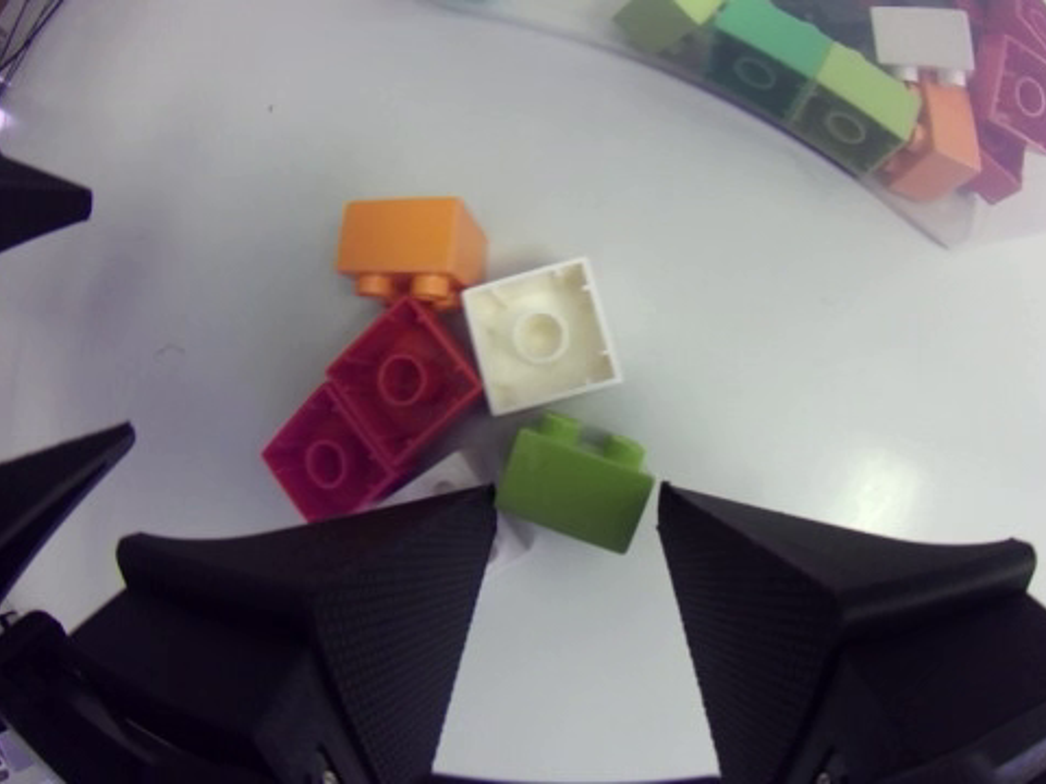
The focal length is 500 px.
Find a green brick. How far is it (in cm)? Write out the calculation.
Location: (576, 486)
Edge pixels: (511, 456), (643, 503)
Size in the image = √((643 − 511)² + (503 − 456)²) = 140 px
Actual size ≈ 3.5 cm
Depth = focal length × actual size / size in the image = 500 × 3.5 / 140 = 12.5 cm
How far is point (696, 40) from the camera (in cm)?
11.7
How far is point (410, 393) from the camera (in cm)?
12.3
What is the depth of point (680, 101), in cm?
14.2
